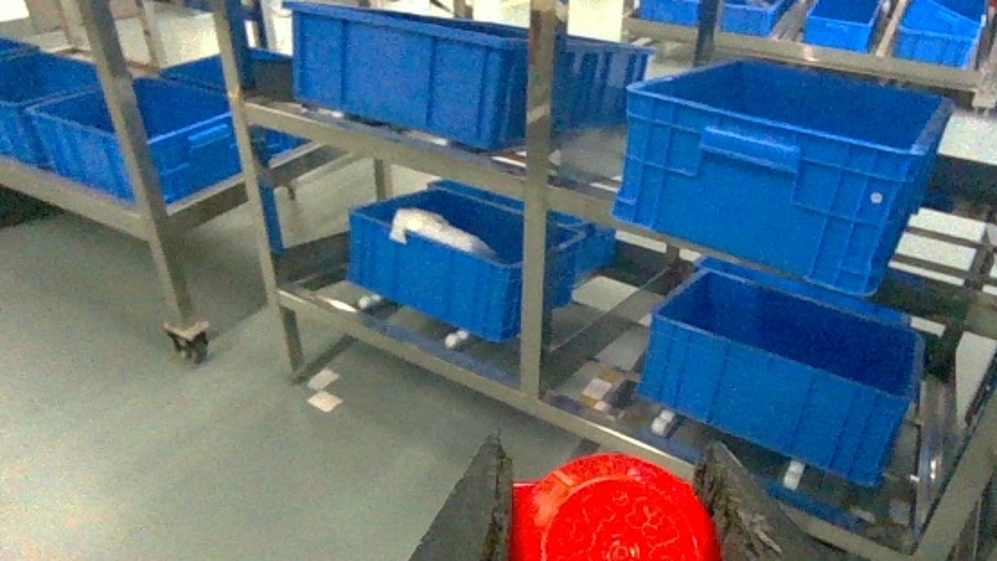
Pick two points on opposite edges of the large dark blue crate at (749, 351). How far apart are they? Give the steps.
Physical size: about 41.1 cm
Edges: (655, 315), (908, 413)
Size in the image = sqrt((908 - 655)^2 + (413 - 315)^2) = 271 px
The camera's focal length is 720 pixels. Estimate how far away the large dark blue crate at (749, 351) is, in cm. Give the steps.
Distance = focal length * physical size / size in the image = 720 * 41.1 / 271 = 109.2 cm
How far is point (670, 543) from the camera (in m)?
0.08
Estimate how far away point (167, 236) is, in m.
1.59
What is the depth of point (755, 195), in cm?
79.7
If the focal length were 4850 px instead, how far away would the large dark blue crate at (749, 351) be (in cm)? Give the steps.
Distance = focal length * physical size / size in the image = 4850 * 41.1 / 271 = 735.6 cm
